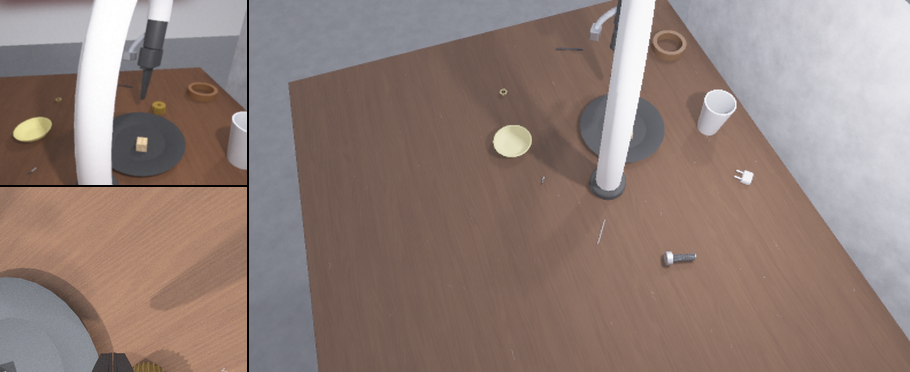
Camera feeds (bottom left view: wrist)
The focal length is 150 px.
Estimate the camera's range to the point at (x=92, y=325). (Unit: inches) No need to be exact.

6 in

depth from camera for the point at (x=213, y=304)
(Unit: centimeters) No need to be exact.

14 cm

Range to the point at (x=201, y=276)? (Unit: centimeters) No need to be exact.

14 cm

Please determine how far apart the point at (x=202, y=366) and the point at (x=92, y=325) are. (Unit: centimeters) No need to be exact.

11 cm

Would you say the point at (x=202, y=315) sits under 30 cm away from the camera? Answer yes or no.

Yes

